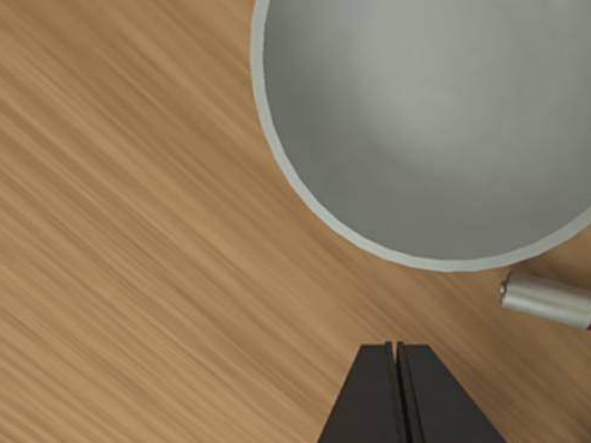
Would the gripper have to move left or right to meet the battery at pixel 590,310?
right
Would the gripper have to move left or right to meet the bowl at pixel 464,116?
right
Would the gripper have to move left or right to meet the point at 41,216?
left
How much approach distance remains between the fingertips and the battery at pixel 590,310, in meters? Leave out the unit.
0.030
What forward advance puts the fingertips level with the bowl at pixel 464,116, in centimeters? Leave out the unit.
4.4
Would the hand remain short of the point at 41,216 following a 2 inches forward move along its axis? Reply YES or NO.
YES.
